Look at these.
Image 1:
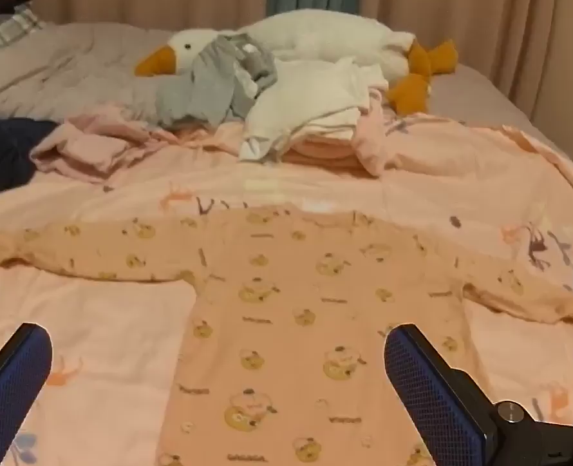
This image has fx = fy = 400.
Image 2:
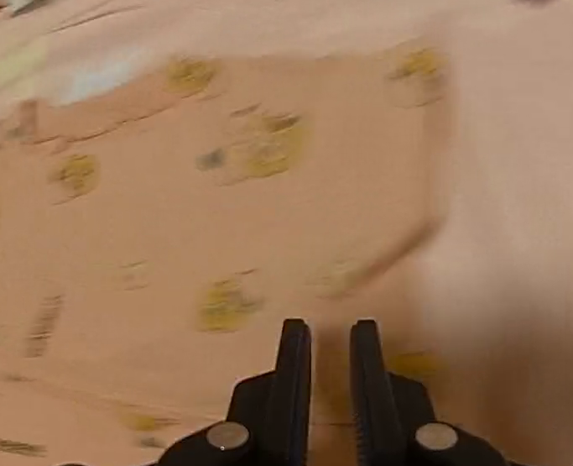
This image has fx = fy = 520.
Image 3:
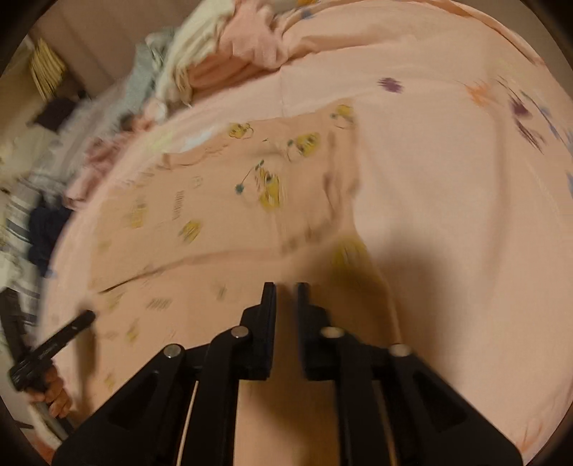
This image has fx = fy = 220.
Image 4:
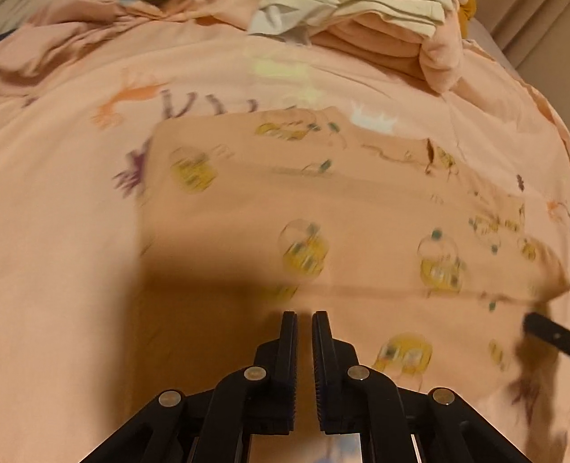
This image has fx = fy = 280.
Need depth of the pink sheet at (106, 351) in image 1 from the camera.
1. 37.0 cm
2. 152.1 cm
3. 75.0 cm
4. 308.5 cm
1. 37.0 cm
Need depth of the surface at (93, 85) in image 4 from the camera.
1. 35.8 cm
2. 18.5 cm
2. 18.5 cm
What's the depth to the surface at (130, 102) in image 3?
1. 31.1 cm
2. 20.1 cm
1. 31.1 cm
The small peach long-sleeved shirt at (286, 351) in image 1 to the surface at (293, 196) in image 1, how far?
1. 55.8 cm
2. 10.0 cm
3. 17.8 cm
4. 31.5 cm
4. 31.5 cm
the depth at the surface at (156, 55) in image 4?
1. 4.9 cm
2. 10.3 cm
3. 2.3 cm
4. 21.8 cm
4. 21.8 cm
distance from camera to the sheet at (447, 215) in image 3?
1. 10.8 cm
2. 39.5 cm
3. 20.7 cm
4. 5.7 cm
1. 10.8 cm
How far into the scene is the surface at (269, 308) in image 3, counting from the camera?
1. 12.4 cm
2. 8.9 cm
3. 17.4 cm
2. 8.9 cm
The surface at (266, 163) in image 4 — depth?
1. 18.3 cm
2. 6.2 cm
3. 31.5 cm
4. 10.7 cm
1. 18.3 cm
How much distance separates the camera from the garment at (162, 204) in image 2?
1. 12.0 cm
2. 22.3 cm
2. 22.3 cm
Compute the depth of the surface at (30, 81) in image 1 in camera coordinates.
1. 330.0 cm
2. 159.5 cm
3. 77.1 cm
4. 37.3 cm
3. 77.1 cm
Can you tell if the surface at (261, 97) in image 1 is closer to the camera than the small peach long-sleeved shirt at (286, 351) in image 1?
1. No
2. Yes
1. No
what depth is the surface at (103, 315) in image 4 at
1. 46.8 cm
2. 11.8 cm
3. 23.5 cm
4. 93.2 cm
2. 11.8 cm
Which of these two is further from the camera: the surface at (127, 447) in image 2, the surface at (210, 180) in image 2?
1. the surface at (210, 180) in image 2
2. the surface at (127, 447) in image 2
1. the surface at (210, 180) in image 2
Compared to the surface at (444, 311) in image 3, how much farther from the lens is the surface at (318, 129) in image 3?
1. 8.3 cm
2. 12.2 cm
1. 8.3 cm
